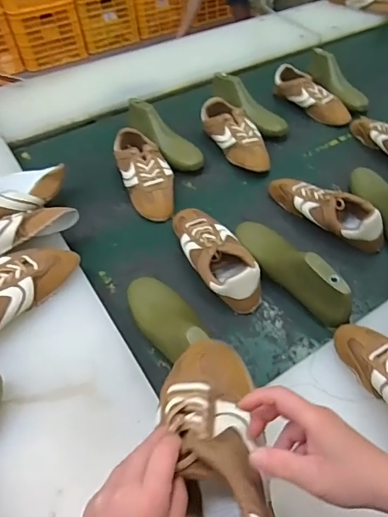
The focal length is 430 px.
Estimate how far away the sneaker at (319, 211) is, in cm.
87.2
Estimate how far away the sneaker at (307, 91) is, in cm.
118.4
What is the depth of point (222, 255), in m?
0.760
